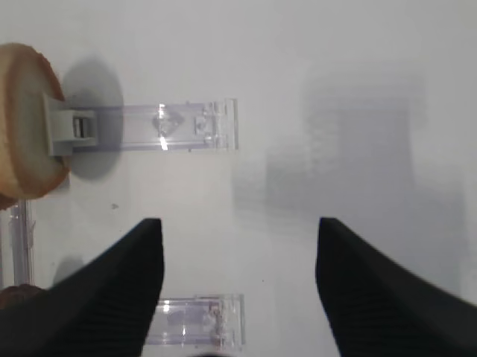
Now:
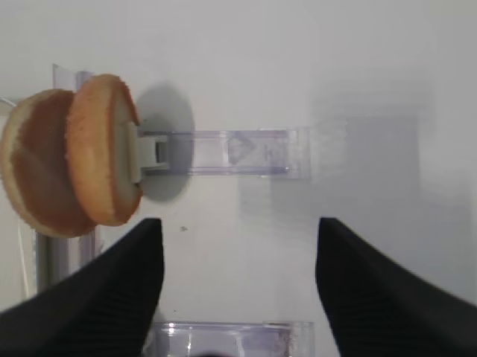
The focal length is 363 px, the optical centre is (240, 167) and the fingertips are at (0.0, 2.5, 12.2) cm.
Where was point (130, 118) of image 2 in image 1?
[48, 91]
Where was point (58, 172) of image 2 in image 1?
out of view
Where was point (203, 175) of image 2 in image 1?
[134, 151]
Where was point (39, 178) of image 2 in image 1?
out of view
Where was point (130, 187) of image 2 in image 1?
[48, 161]
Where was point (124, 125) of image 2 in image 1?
[39, 96]
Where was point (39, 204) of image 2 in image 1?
out of view
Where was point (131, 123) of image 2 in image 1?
[44, 94]
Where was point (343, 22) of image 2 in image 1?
out of view
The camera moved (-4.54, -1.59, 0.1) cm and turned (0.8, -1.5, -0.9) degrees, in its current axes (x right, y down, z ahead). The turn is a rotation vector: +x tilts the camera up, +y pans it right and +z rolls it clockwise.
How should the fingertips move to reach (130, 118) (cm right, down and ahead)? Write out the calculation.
Same point in image 1: (48, 91)
Lens distortion: small
Corrected for the turn = (48, 91) rotated by (-0.8, 1.5, 0.9) degrees = (62, 94)
Parallax in x = 62 - 130 = -68 px
Pixels from centre = 62 - 240 = -178 px
Depth = (focal length · move right - pixels from centre · move ahead) / parallax = (363 · (-4.54) - (-178) · 0.1) / (-68) = (-1648.02 - (-17.8)) / (-68) = -1630.22 / (-68) = 24.0 cm
Right of the camera = (x - centre x) · depth / focal length = (130 - 240) · 24.0 / 363 = -7.3 cm
Down from the camera = (y - centre y) · depth / focal length = (118 - 167) · 24.0 / 363 = -3.2 cm
From the fingertips = (right, down, depth) - fingertips = (-7.3, -3.2, 24.0) - (0.0, 2.5, 12.2) = (-7.3, -5.7, 11.8) cm
Between the fingers? no
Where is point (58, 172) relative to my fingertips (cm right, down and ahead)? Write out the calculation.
Same point in image 1: out of view, so can't triangulate
Depth ≈ 21.0 cm
Right of the camera = (x - centre x) · depth / focal length = (58 - 240) · 21.0 / 363 = -10.5 cm
Down from the camera = (y - centre y) · depth / focal length = (172 - 167) · 21.0 / 363 = 0.3 cm
From the fingertips = (right, down, depth) - fingertips = (-10.5, 0.3, 21.0) - (0.0, 2.5, 12.2) = (-10.5, -2.2, 8.8) cm
Between the fingers? no
